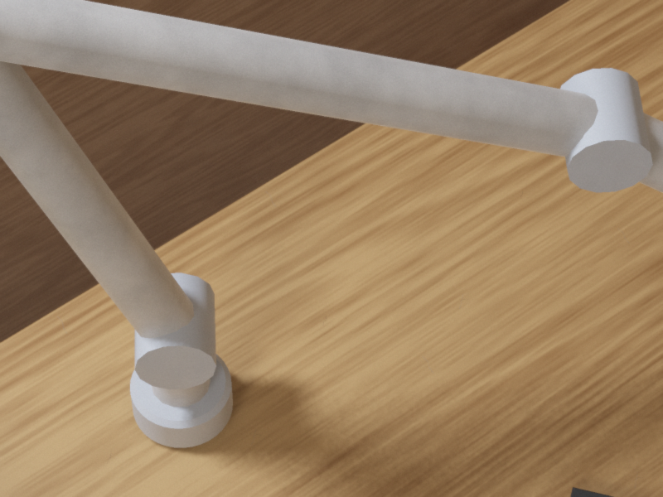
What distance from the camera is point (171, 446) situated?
5.009 feet

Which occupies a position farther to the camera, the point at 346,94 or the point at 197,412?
the point at 197,412

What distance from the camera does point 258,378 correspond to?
1.567 metres

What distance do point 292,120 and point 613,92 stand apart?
2.887 feet

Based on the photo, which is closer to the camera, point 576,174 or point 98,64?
point 98,64

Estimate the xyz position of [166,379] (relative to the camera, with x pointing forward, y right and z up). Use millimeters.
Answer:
(1464, -114, -91)

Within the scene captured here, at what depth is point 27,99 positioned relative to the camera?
4.089 feet

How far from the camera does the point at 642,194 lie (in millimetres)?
1669

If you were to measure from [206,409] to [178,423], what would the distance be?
0.023 m

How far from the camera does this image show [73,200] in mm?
1311

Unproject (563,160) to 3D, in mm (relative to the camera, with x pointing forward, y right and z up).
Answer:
(1689, 187, 71)

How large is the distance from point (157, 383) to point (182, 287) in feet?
0.230

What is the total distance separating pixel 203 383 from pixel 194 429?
0.178 feet

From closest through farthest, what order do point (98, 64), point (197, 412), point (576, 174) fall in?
point (98, 64) → point (576, 174) → point (197, 412)

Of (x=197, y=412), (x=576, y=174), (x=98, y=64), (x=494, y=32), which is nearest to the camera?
(x=98, y=64)

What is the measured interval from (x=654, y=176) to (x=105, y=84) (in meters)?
0.730

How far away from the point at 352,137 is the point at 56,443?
360mm

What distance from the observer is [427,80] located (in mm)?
1310

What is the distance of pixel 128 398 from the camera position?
1557 mm

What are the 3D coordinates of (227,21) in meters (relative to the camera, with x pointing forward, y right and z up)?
(2.030, -0.100, 0.219)

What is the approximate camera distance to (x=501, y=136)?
4.400 ft

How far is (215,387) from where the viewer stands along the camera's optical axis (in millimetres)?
1522
